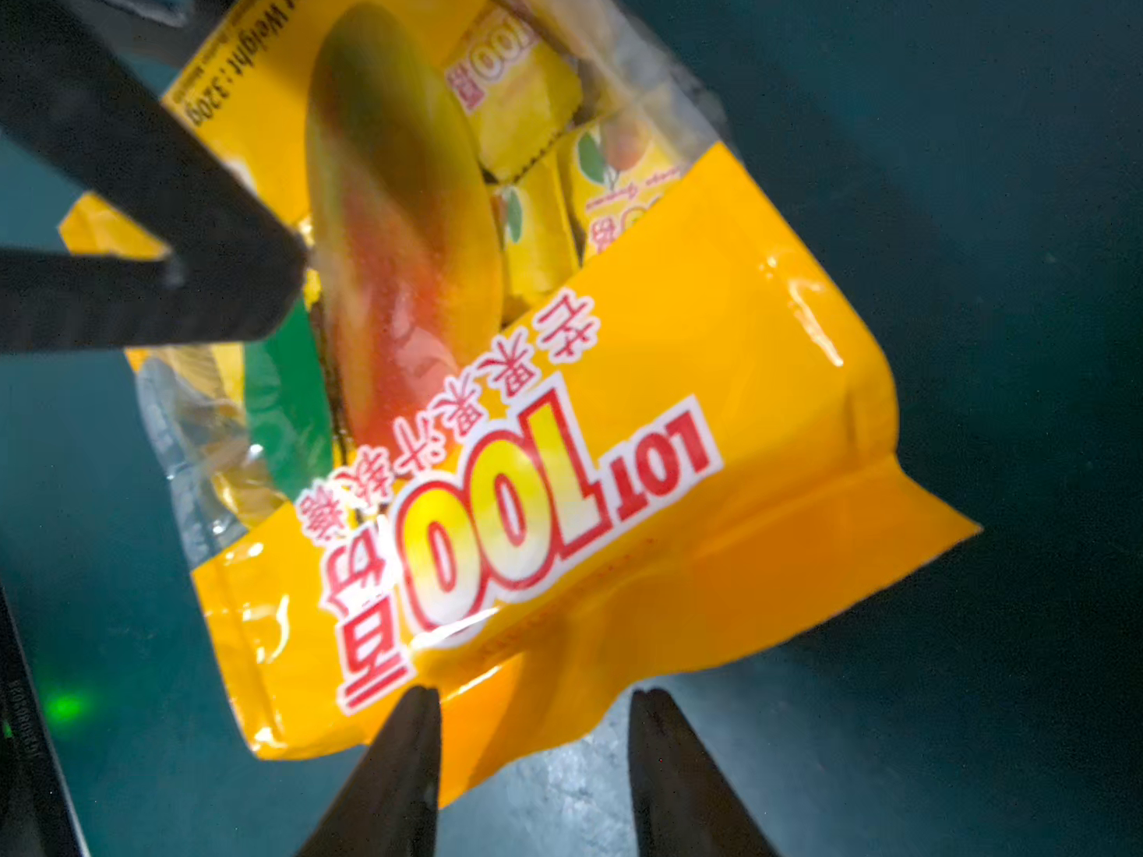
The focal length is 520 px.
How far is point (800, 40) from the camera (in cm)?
14.6
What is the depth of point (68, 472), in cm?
24.0
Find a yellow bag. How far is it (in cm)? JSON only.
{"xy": [597, 493], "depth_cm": 8.8}
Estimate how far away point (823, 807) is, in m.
0.123
